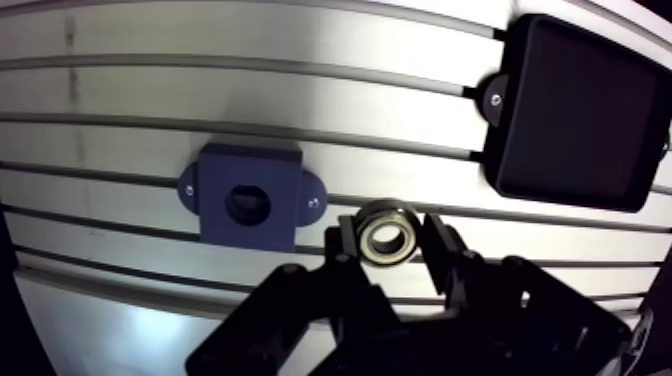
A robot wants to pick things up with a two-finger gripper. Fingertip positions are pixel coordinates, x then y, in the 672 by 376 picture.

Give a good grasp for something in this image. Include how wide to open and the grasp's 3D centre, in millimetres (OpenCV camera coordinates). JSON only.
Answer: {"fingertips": [[195, 188], [308, 200]], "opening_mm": 90, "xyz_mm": [-55, 2, 296]}

